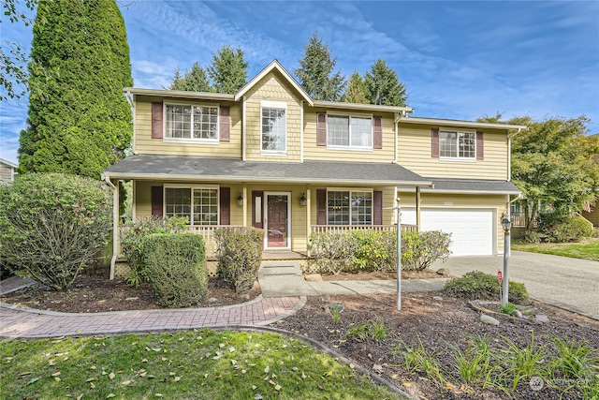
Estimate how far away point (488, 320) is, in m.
4.66
